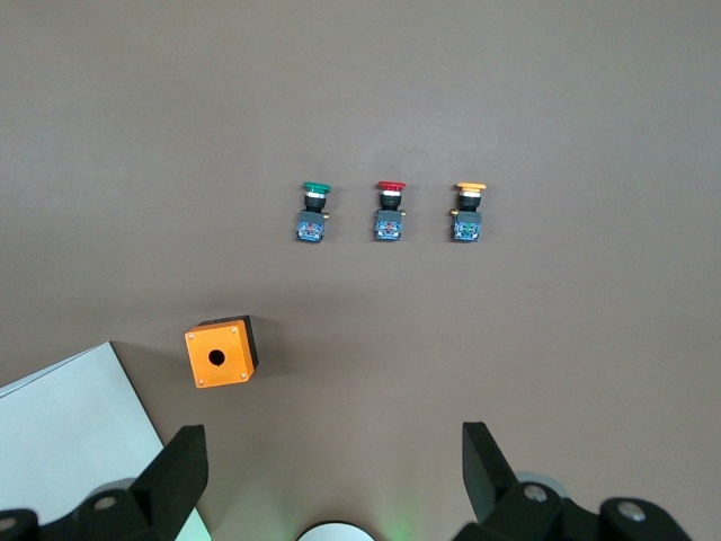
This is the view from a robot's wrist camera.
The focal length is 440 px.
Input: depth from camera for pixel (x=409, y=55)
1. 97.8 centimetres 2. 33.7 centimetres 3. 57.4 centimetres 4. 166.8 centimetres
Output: 3.
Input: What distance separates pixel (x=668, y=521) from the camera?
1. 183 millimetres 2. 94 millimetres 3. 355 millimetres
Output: 2.
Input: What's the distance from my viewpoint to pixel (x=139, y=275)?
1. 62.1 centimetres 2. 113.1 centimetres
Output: 1.
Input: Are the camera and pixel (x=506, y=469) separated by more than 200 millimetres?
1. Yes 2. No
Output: 2.
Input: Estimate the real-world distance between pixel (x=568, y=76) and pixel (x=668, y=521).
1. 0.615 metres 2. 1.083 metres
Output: 1.
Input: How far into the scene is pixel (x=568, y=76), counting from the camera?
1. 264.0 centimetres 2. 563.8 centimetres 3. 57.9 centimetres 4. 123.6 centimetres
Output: 3.
